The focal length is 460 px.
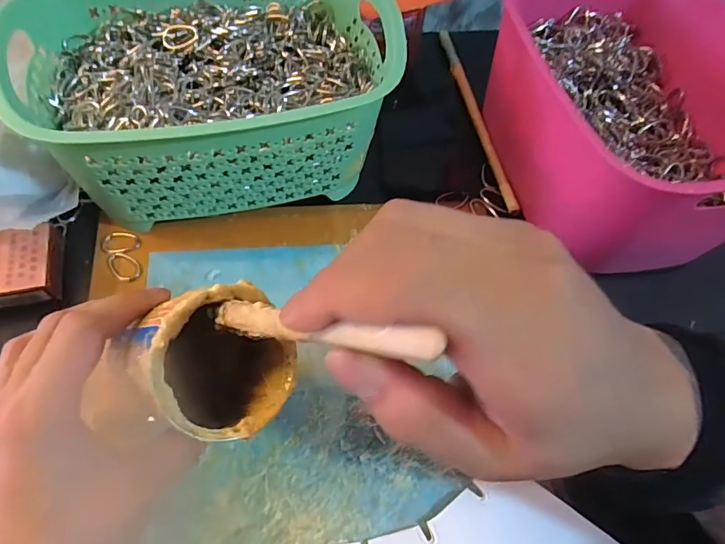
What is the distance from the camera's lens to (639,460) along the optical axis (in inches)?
6.81

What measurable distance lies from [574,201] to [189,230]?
0.979 feet

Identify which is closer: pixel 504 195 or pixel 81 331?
pixel 81 331

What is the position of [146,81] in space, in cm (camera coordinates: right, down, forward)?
(-16.2, -14.3, 34.3)

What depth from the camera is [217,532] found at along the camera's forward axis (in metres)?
0.27

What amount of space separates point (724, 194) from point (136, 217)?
0.47m

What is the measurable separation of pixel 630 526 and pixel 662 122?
1.167ft

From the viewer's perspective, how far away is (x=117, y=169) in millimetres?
302

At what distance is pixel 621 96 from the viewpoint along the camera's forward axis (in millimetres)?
450

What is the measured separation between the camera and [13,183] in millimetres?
319

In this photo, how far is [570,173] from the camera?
0.33 m

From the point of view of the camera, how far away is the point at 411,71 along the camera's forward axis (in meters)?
0.54

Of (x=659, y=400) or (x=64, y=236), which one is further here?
(x=64, y=236)

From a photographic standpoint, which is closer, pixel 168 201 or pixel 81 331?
pixel 81 331

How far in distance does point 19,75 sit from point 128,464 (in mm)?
279

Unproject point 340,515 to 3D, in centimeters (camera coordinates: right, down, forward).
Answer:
(-1.4, 15.0, 28.0)

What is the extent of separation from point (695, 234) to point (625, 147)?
116 mm

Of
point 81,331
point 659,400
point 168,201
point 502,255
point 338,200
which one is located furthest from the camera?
point 338,200

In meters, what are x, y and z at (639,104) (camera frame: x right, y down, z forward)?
(0.260, -0.158, 0.446)

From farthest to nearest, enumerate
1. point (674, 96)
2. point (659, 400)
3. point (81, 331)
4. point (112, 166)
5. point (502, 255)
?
point (674, 96)
point (112, 166)
point (81, 331)
point (659, 400)
point (502, 255)

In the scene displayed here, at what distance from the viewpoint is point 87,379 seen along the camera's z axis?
19.7cm

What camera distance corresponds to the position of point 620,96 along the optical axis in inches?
17.75

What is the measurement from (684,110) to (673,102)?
12mm
